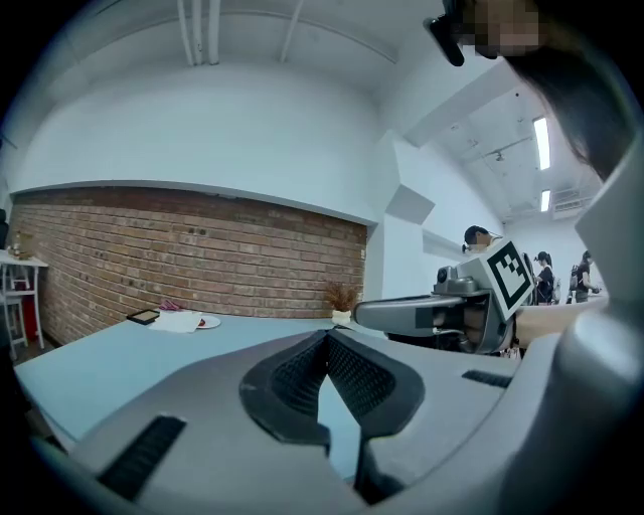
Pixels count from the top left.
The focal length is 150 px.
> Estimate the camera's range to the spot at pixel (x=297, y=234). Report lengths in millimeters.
The depth is 937 mm.
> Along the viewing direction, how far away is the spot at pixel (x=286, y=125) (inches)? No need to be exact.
Around 33 in.
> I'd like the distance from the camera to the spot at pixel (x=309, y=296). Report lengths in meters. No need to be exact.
0.93 m or so.
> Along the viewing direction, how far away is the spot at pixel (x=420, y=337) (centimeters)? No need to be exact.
Somewhere near 13 cm.
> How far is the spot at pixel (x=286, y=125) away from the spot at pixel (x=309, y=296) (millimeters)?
It comes to 1160 mm.
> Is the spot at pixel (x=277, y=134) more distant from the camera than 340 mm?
yes
